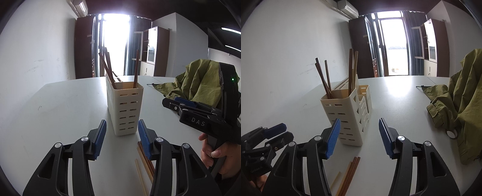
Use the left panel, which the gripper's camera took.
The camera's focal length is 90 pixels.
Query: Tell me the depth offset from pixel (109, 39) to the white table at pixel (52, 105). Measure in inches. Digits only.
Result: -91.0
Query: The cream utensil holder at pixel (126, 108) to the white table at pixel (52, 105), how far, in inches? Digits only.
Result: 17.2
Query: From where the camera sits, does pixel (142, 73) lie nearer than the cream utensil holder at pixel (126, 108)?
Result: No.
